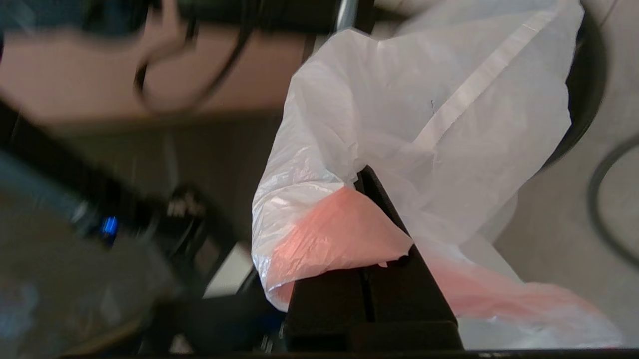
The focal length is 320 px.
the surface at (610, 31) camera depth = 473 millimetres.
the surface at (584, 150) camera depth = 527 millimetres.
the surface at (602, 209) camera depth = 528 millimetres.
